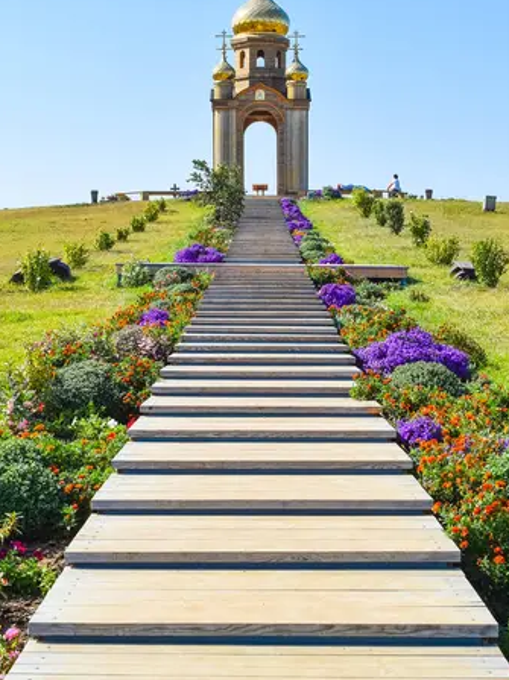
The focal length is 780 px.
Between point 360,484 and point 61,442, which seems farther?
point 61,442

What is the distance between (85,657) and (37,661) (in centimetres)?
28

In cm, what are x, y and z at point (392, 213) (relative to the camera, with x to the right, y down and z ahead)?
(575, -527, 3254)

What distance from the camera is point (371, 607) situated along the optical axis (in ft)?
16.4

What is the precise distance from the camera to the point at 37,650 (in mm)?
4683

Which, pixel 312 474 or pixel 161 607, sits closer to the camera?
pixel 161 607

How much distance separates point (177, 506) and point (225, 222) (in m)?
25.8

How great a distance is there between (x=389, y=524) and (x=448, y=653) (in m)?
1.65

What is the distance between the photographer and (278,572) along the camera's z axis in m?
5.53

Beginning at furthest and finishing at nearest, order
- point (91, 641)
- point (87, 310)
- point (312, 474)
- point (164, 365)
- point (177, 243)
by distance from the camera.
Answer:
point (177, 243) > point (87, 310) > point (164, 365) > point (312, 474) > point (91, 641)

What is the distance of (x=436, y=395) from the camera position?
9.55 metres

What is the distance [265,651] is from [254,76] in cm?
4802

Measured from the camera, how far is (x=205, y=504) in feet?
21.6

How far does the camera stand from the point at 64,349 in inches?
447

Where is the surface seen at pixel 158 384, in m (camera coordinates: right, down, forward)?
(-1.28, 0.60, 10.45)

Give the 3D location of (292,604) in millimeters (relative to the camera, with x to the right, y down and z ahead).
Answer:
(246, 1718, 5014)

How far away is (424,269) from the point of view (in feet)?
76.4

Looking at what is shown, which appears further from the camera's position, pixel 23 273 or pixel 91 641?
pixel 23 273

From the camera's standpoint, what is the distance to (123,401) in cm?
1009

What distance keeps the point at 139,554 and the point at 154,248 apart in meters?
23.3

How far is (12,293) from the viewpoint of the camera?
21397mm

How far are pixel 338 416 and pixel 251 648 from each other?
4911 millimetres

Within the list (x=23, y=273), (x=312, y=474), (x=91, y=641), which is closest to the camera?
(x=91, y=641)
